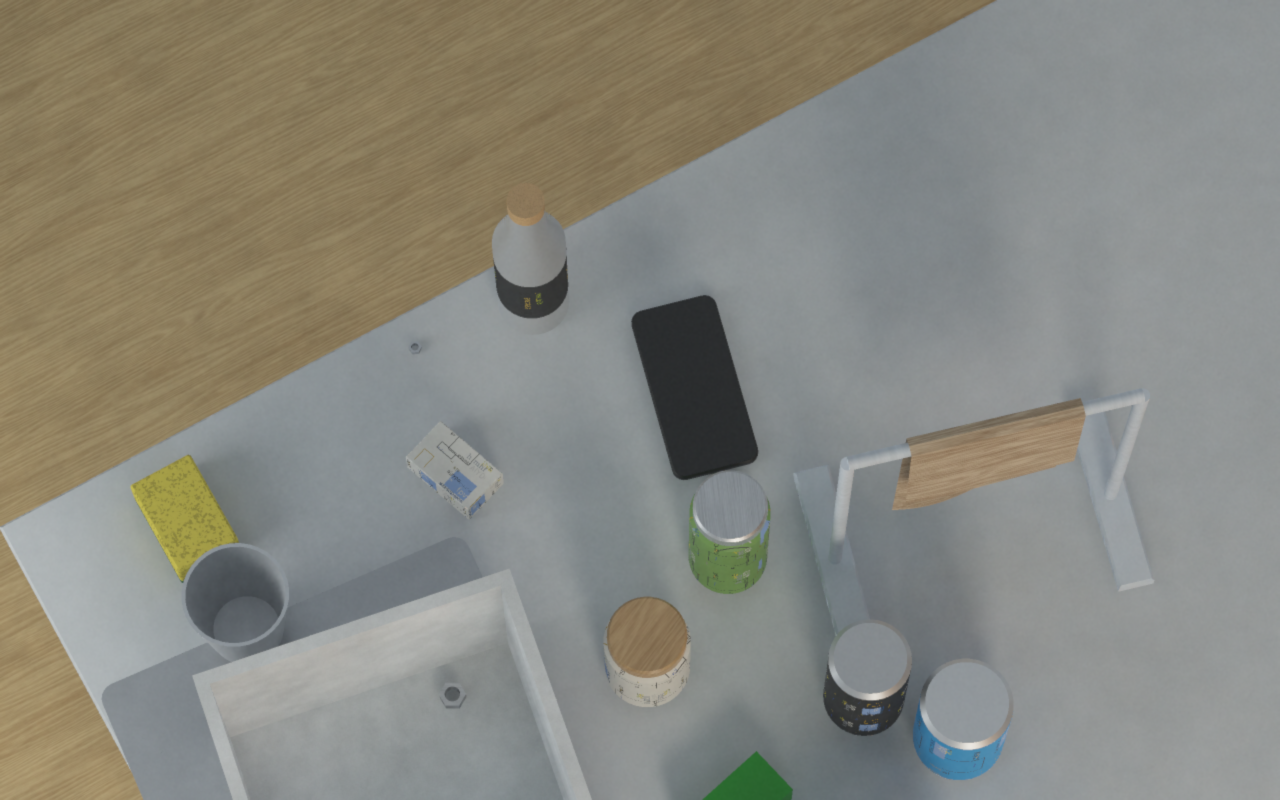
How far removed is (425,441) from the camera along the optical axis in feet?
11.63

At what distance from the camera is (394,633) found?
337.9 centimetres

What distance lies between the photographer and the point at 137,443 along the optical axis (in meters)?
4.28

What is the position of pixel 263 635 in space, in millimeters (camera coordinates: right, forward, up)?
(-299, 3416, -187)

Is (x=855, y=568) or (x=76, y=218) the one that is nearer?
(x=855, y=568)

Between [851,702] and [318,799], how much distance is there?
1.448 ft

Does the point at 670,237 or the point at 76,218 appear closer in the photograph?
the point at 670,237

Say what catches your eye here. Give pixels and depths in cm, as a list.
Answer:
- nut [454,703]: 348.9 cm

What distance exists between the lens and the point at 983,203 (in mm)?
3641

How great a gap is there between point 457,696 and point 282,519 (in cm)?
21.1

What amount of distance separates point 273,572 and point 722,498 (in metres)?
0.37

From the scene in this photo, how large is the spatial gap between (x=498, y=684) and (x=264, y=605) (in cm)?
20.4

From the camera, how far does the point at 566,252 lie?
138.03 inches

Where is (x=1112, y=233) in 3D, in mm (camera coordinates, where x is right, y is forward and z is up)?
(399, 3632, 141)

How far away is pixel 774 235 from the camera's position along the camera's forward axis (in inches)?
143.03

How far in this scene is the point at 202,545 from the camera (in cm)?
351.1

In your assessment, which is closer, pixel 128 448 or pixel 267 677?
pixel 267 677

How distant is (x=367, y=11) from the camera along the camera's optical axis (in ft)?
14.53
